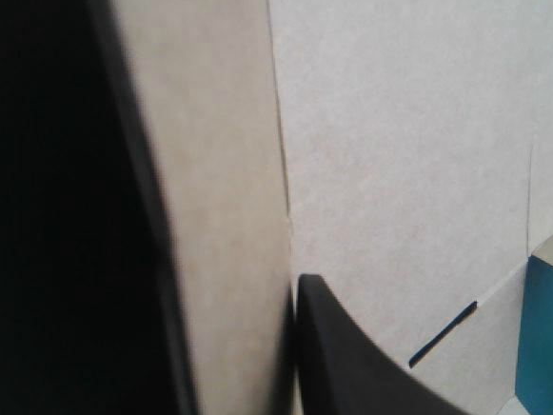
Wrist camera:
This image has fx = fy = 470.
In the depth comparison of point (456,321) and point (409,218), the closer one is point (409,218).
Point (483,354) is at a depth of 32.2 centimeters.
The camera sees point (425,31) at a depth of 18.0 centimeters.
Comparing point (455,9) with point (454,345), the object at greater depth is point (454,345).
